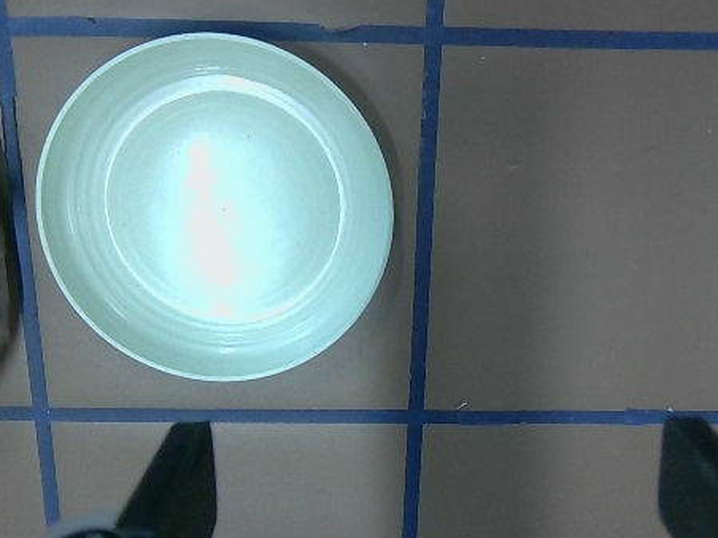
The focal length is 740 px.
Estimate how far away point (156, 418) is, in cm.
47.3
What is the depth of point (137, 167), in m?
0.419
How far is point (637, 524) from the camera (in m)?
0.508
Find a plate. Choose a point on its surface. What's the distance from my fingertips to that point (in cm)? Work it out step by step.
Where the fingertips would meet: pixel (436, 434), depth ~ 15.9 cm
Plate: pixel (213, 192), depth ~ 42.6 cm
Forward = object depth - fingertip depth = 42.6 - 15.9 = 26.7 cm
Right of the fingertips ~ -10.8 cm
Down from the fingertips ~ -7.4 cm
Total distance = sqrt(forward**2 + right**2 + down**2) = sqrt(26.7**2 + (-10.8)**2 + (-7.4)**2) = 29.7 cm
